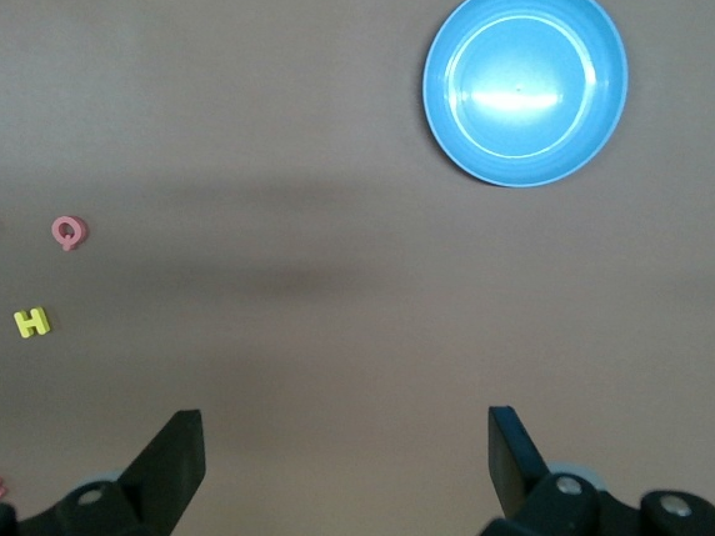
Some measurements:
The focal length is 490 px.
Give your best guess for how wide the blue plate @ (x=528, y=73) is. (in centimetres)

19.6

